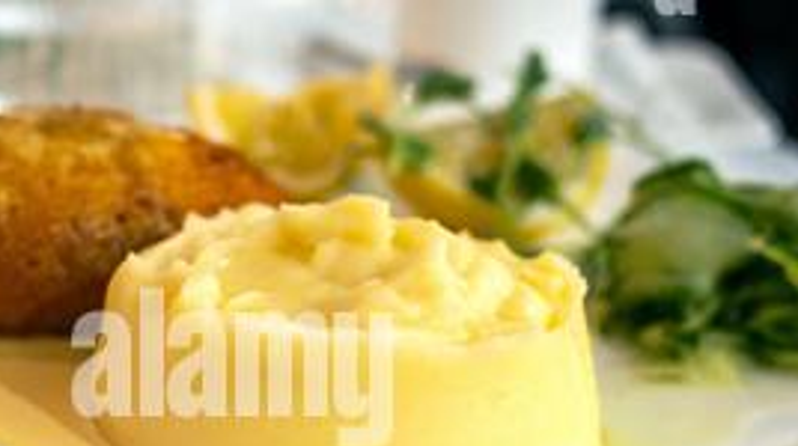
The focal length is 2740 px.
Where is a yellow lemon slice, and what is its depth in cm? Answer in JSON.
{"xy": [296, 129], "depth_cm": 77.5}
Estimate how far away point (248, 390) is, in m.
0.57
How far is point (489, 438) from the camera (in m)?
0.57
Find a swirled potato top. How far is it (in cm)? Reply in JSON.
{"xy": [355, 269], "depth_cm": 58.6}
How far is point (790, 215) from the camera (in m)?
0.67
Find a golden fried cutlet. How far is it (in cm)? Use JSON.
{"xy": [16, 215], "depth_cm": 64.5}
